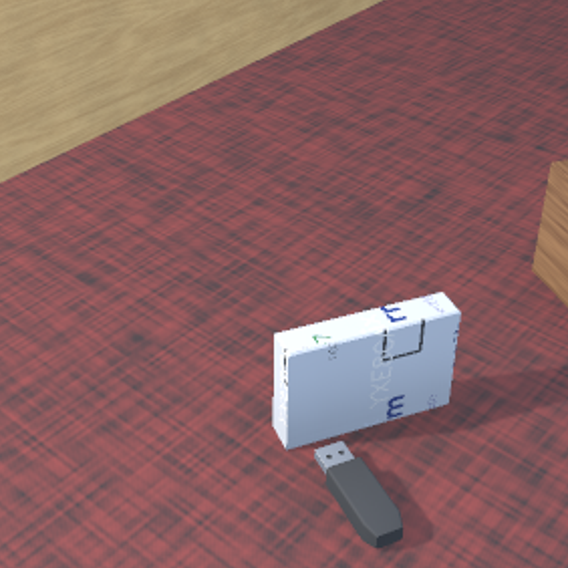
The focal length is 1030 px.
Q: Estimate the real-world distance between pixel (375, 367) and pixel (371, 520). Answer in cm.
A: 6
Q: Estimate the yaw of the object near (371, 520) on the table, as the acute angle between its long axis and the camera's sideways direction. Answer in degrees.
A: 65
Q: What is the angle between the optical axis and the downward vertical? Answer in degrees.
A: 53
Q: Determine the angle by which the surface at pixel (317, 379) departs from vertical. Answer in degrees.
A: 0
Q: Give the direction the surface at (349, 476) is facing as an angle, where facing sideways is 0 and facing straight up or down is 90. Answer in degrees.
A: 89
